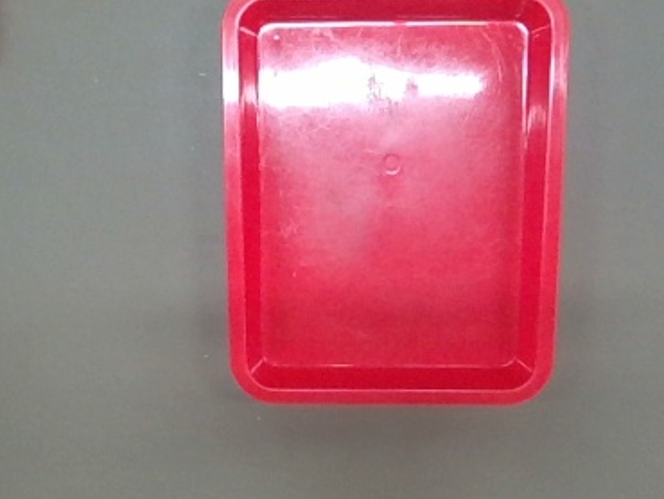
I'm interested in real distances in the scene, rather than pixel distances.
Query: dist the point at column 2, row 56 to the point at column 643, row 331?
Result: ~579 mm
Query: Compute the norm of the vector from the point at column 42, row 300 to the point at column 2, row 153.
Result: ~128 mm
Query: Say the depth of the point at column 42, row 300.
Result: ~597 mm
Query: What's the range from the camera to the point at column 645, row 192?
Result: ~568 mm
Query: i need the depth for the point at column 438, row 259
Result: ~579 mm
